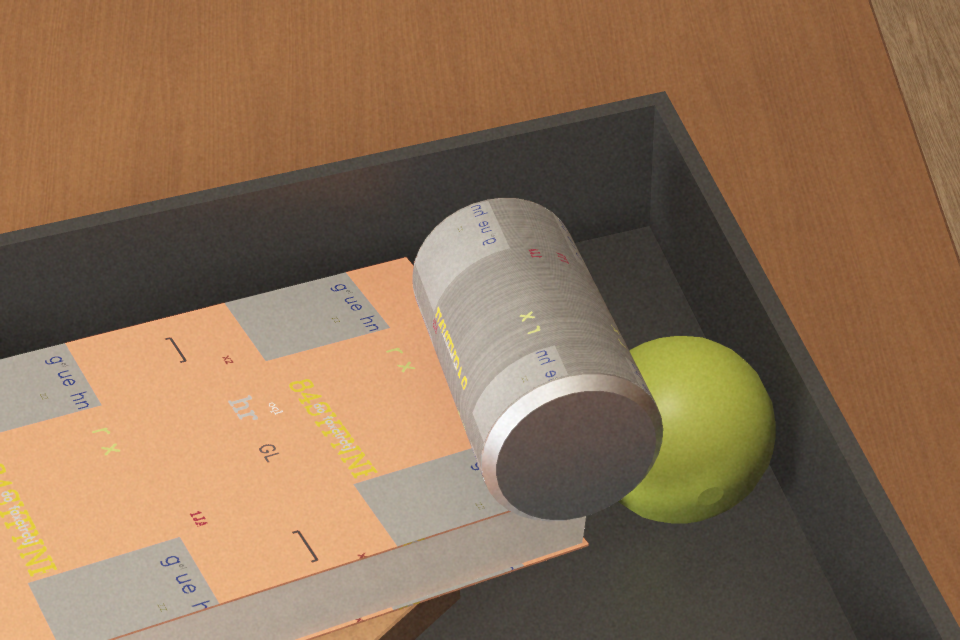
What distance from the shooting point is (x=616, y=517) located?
76.6 centimetres

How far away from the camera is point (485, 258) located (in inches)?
28.17

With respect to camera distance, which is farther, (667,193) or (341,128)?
(341,128)

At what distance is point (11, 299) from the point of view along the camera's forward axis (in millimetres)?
802

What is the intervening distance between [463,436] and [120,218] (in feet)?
0.58

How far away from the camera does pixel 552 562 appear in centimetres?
75.2

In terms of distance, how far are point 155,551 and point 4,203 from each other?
29.7cm

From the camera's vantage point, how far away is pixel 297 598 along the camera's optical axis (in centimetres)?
67.0

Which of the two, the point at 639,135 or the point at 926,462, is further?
the point at 639,135

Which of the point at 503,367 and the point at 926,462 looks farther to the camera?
the point at 926,462

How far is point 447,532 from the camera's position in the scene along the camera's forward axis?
689mm

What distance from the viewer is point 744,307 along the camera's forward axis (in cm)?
76.6

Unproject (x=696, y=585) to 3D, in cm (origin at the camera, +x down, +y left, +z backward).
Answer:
(10.2, -8.3, -74.2)

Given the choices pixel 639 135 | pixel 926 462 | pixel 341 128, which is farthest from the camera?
pixel 341 128

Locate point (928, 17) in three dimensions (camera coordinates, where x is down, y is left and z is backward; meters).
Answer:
(-0.369, -0.547, -2.351)

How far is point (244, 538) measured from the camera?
67.6cm

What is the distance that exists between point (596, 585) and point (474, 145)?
0.640 feet

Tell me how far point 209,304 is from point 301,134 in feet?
0.43

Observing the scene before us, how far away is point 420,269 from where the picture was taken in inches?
29.33

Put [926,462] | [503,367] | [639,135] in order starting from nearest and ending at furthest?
[503,367]
[926,462]
[639,135]

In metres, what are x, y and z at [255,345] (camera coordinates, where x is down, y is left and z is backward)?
(0.010, 0.089, -0.763)

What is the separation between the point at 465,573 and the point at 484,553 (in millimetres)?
10

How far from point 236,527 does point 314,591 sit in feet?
0.12
